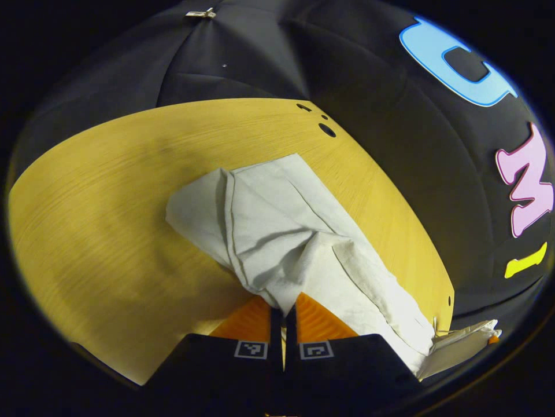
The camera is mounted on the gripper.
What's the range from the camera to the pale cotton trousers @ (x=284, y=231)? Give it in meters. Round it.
Roughly 0.16 m

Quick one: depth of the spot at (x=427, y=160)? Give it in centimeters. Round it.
Roughly 38 cm

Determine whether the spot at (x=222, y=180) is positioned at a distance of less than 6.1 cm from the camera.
No

